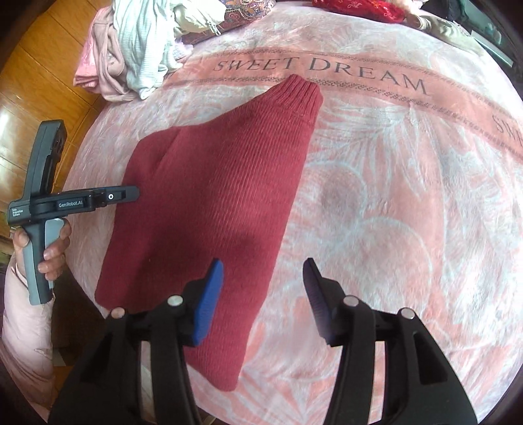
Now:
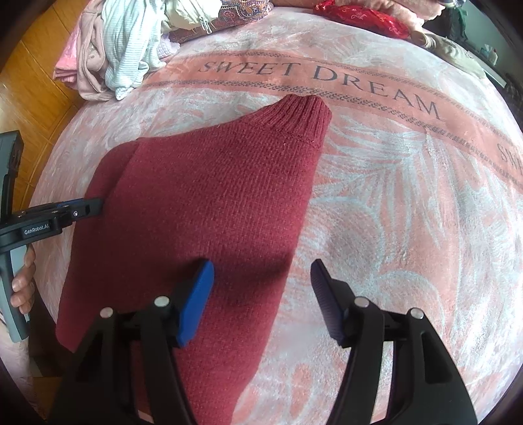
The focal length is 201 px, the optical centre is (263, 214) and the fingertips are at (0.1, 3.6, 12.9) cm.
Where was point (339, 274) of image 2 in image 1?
[329, 220]
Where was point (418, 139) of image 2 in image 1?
[401, 112]
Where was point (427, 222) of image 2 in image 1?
[406, 178]
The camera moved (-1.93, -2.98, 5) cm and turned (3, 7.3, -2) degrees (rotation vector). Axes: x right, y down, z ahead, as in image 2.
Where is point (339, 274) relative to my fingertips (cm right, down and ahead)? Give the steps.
Match in image 1: (329, 220)
Lens distortion: too large to triangulate
Estimated depth ~ 14.1 cm
Right of the camera ~ 5.8 cm
Down from the camera ~ 4.5 cm
Offset = (right, down, depth) - fingertips = (5.8, 4.5, 14.1) - (0.1, 3.6, 12.9) = (5.7, 0.9, 1.2) cm
If I closed now, would that point be between the fingertips? no
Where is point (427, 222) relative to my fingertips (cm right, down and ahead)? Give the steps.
Match in image 1: (406, 178)
Lens distortion: too large to triangulate
Estimated depth ~ 13.7 cm
Right of the camera ~ 14.8 cm
Down from the camera ~ 0.7 cm
Offset = (right, down, depth) - fingertips = (14.8, 0.7, 13.7) - (0.1, 3.6, 12.9) = (14.7, -2.9, 0.8) cm
If I closed now, would that point be between the fingertips? no
